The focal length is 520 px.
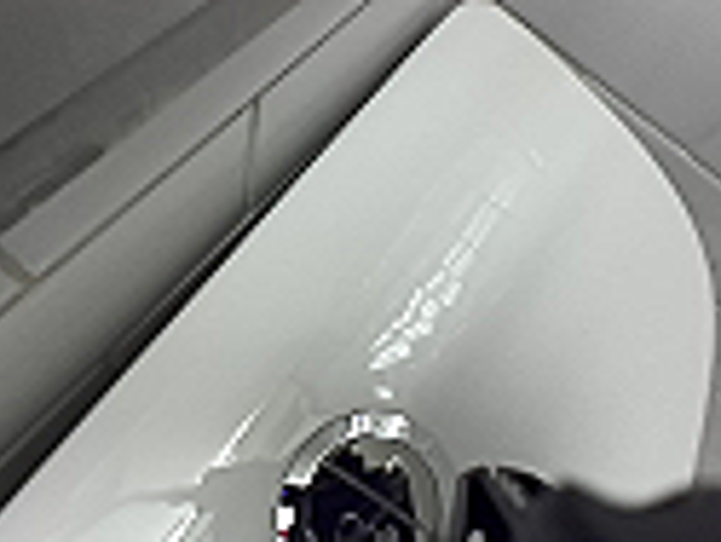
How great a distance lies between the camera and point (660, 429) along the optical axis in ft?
0.645

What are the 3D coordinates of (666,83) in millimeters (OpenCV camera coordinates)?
(169, -104, 278)

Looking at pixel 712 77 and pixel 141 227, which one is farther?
pixel 712 77

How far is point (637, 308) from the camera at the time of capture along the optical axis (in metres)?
0.212

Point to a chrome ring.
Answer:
[360, 481]

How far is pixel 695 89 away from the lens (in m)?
0.271

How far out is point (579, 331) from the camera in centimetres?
20.5

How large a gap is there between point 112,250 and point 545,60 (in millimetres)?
217

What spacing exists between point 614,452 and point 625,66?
0.215 metres

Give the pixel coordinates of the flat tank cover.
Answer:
(493, 291)

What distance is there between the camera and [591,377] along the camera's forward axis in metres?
0.199

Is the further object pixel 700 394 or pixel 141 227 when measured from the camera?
pixel 700 394

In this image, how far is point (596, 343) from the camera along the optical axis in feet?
0.669

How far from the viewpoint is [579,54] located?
0.298 metres

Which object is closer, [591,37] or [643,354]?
[643,354]

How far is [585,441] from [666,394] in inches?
1.65

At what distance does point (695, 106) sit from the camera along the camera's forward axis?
27.7 centimetres

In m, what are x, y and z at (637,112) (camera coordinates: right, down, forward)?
(0.165, -0.094, 0.300)

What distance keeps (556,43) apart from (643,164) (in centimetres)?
10.7
